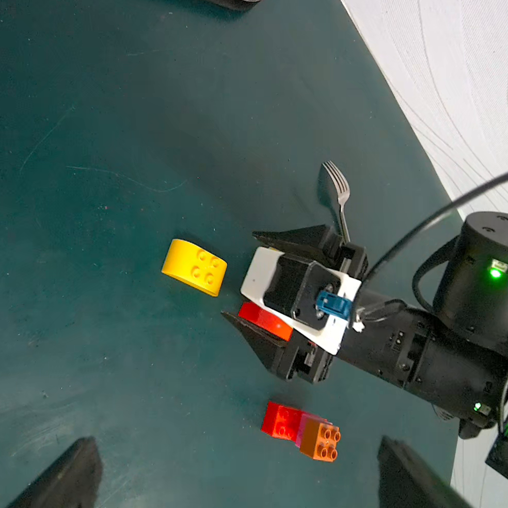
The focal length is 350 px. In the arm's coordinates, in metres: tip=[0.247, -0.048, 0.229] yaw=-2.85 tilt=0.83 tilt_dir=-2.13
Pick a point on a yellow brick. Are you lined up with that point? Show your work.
Yellow brick: pixel (193, 265)
Where the gripper would land if it went straight down: (59, 343)
Gap right in the picture ≈ 0.105 m
Gap up in the picture ≈ 0.058 m
Picture right, in the arm's axes = (cos(yaw), sin(yaw)) = (cos(-2.85), sin(-2.85)) = (-0.958, -0.287)
Picture up, in the arm's axes = (-sin(yaw), cos(yaw)) = (0.287, -0.958)
Move = gap right * picture right + gap up * picture up = 0.105 * (-0.958, -0.287) + 0.058 * (0.287, -0.958) = (-0.084, -0.086) m
New position = tip + move = (0.247, -0.048) + (-0.084, -0.086) = (0.163, -0.134) m
Length of the move = sqrt((-0.084)^2 + (-0.086)^2) = 0.120 m
Lined up (within 0.02 m)? 0.120 >= 0.02, so no
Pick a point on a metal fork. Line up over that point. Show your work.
Metal fork: pixel (342, 187)
Where the gripper would land if it went straight down: (59, 343)
Gap right in the picture ≈ 0.334 m
Gap up in the picture ≈ 0.159 m
Picture right, in the arm's axes = (cos(yaw), sin(yaw)) = (cos(-2.85), sin(-2.85)) = (-0.958, -0.287)
Picture up, in the arm's axes = (-sin(yaw), cos(yaw)) = (0.287, -0.958)
Move = gap right * picture right + gap up * picture up = 0.334 * (-0.958, -0.287) + 0.159 * (0.287, -0.958) = (-0.274, -0.248) m
New position = tip + move = (0.247, -0.048) + (-0.274, -0.248) = (-0.027, -0.296) m
Length of the move = sqrt((-0.274)^2 + (-0.248)^2) = 0.370 m
Lined up before moving (within 0.02 m)? 0.370 >= 0.02, so no
